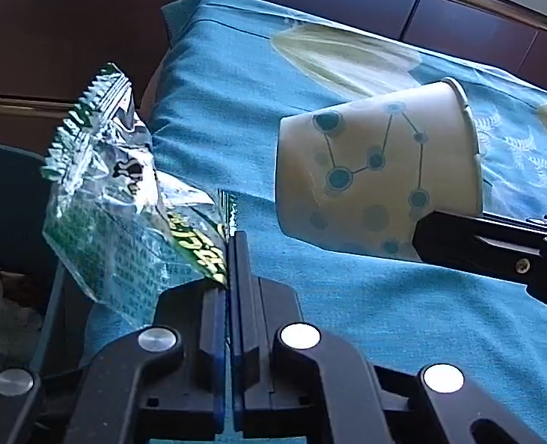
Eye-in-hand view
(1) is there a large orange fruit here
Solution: No
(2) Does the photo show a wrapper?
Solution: Yes
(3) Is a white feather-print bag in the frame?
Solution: No
